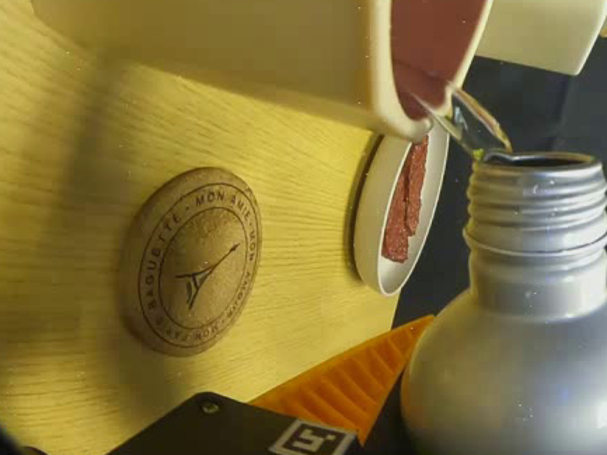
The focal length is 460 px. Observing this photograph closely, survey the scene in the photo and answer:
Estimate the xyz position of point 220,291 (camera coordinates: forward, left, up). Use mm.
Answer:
(204, 39, -33)

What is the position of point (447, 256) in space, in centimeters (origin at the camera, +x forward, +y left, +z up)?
(67.1, -21.5, -5.2)

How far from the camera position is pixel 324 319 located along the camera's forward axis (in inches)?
13.26

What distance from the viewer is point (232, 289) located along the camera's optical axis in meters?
0.211

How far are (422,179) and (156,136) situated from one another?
0.299m

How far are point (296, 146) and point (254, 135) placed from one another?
3.8 cm

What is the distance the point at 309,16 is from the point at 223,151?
13.6 cm

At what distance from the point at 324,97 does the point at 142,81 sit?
0.095 meters

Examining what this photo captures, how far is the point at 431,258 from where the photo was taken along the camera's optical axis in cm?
68.0

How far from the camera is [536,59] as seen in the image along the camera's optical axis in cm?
40.8

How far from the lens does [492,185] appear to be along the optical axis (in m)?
0.083

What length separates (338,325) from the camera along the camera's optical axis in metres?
0.366

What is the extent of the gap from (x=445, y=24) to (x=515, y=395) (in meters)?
0.097

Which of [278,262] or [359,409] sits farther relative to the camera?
[278,262]

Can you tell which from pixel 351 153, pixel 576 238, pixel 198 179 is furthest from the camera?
pixel 351 153

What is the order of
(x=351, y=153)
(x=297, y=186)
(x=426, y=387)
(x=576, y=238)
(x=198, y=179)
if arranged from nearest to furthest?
(x=576, y=238)
(x=426, y=387)
(x=198, y=179)
(x=297, y=186)
(x=351, y=153)

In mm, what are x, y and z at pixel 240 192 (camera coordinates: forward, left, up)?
(196, 27, 15)

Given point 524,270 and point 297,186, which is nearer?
point 524,270

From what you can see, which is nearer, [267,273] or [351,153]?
[267,273]

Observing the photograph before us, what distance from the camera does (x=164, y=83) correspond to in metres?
0.145

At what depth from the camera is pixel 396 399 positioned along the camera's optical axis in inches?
4.21

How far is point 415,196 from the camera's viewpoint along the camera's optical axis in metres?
0.388

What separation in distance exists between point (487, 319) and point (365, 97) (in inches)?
2.41
